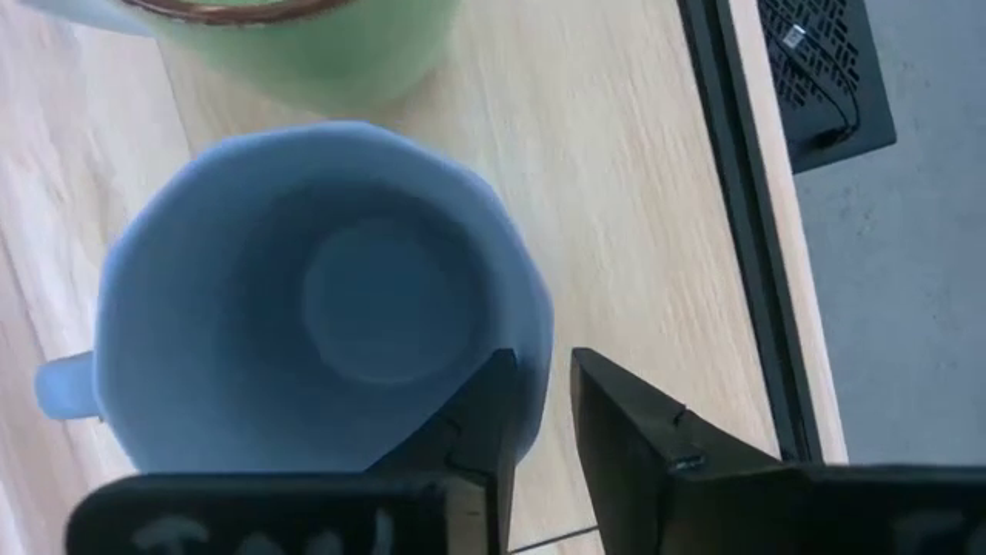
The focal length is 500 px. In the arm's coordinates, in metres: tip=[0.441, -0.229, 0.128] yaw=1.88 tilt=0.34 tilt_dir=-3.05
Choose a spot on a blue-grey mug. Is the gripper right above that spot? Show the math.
Blue-grey mug: pixel (319, 285)
Spot straight below the gripper: (501, 319)
Gap right in the image: about -0.068 m
Gap up in the image: about 0.014 m
Image right, in the arm's axes = (cos(yaw), sin(yaw)) = (cos(1.88), sin(1.88)) = (-0.304, 0.953)
Image up, in the arm's axes = (-sin(yaw), cos(yaw)) = (-0.953, -0.304)
Move = gap right * image right + gap up * image up = -0.068 * (-0.304, 0.953) + 0.014 * (-0.953, -0.304) = (0.007, -0.069) m
New position = tip + move = (0.441, -0.229) + (0.007, -0.069) = (0.448, -0.298) m
Distance to move = sqrt(0.007^2 + (-0.069)^2) = 0.069 m
Lined up (within 0.02 m)? 0.069 >= 0.02, so no
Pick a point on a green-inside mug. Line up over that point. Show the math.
Green-inside mug: pixel (310, 48)
Spot straight below the gripper: (501, 319)
Gap right in the image: about -0.050 m
Gap up in the image: about 0.066 m
Image right, in the arm's axes = (cos(yaw), sin(yaw)) = (cos(1.88), sin(1.88)) = (-0.304, 0.953)
Image up, in the arm's axes = (-sin(yaw), cos(yaw)) = (-0.953, -0.304)
Move = gap right * image right + gap up * image up = -0.050 * (-0.304, 0.953) + 0.066 * (-0.953, -0.304) = (-0.048, -0.068) m
New position = tip + move = (0.441, -0.229) + (-0.048, -0.068) = (0.393, -0.297) m
Distance to move = sqrt((-0.048)^2 + (-0.068)^2) = 0.083 m
Lined up to begin with (within 0.02 m)? 0.083 >= 0.02, so no
